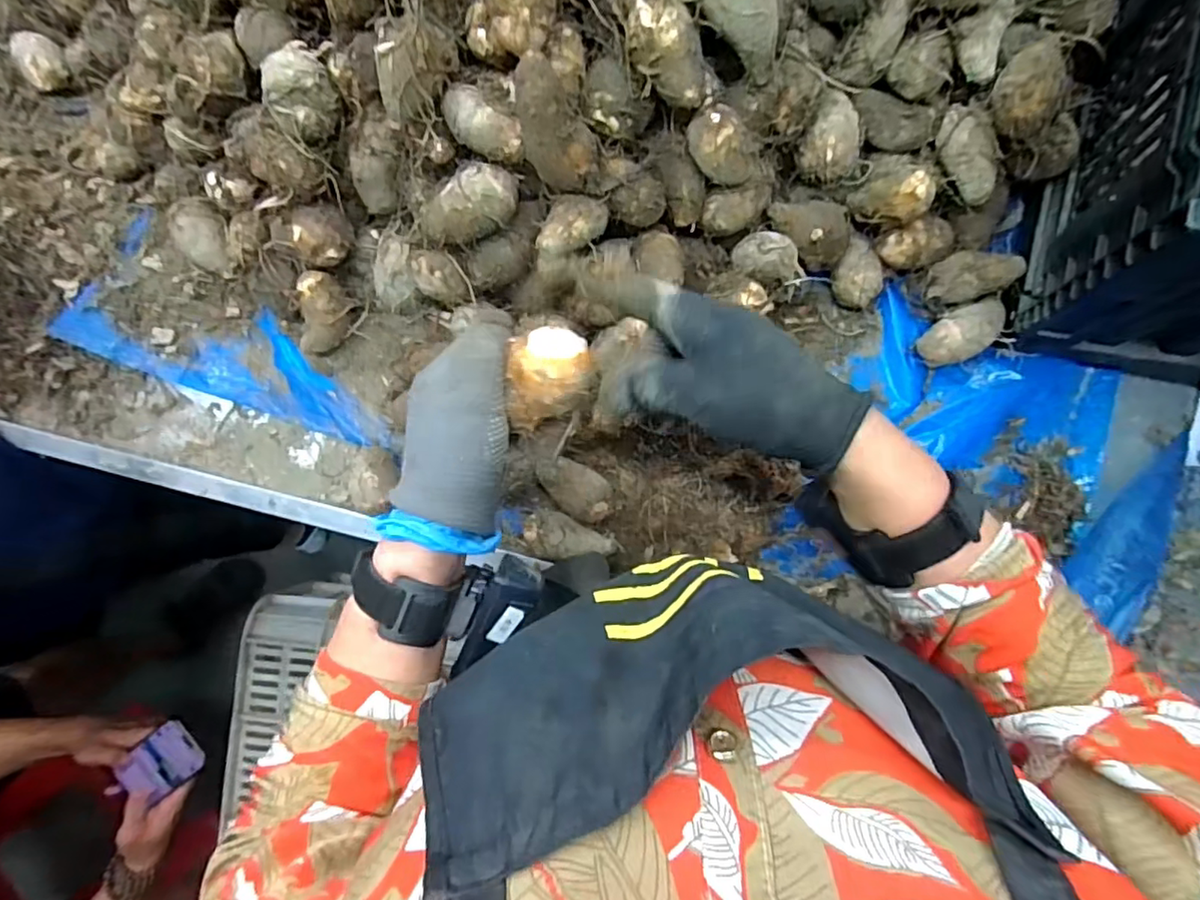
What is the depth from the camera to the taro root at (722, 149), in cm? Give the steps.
Edges: (722, 103), (722, 186)
Actual size across the view ≈ 5.7 cm
Size in the image = 186 − 103 = 83 px
Focal length ≈ 590 px
Depth = focal length × actual size ÷ size in the image = 590 × 5.7 ÷ 83 = 40.5 cm
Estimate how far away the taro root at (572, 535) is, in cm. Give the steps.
Edges: (526, 515), (608, 556)
Actual size across the view ≈ 7.3 cm
Size in the image = √((608 − 526)² + (556 − 515)²) = 92 px
Depth = focal length × actual size ÷ size in the image = 590 × 7.3 ÷ 92 = 46.8 cm
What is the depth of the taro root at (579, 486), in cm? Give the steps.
Edges: (537, 466), (611, 512)
Actual size across the view ≈ 6.8 cm
Size in the image = √((611 − 537)² + (512 − 466)²) = 87 px
Depth = focal length × actual size ÷ size in the image = 590 × 6.8 ÷ 87 = 46.1 cm
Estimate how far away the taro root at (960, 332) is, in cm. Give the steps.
Edges: (916, 353), (1005, 312)
Actual size across the view ≈ 7.9 cm
Size in the image = √((1005 − 916)² + (353 − 312)²) = 98 px
Depth = focal length × actual size ÷ size in the image = 590 × 7.9 ÷ 98 = 47.6 cm
